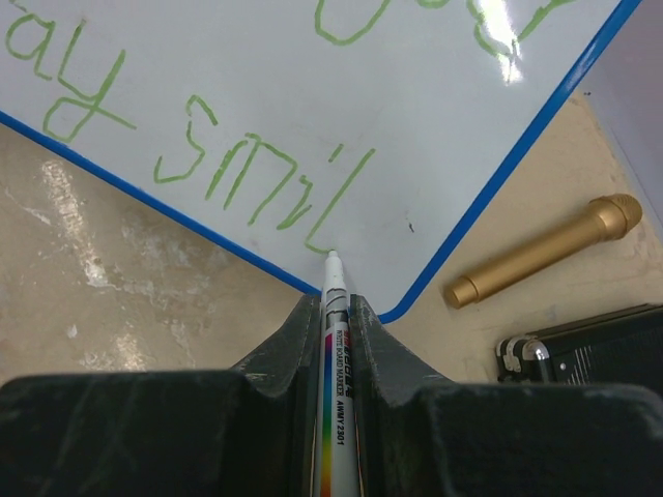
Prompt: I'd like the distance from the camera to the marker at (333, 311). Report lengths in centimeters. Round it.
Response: Around 14 centimeters.

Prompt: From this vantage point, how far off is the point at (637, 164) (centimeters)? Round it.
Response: Around 49 centimeters.

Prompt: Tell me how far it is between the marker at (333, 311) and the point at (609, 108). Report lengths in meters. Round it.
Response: Around 0.53 meters.

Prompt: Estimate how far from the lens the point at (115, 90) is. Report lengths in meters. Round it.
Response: Around 0.17 meters.

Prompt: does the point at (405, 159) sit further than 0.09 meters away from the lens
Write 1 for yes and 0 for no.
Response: 1

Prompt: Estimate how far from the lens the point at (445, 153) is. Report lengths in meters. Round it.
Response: Around 0.15 meters.

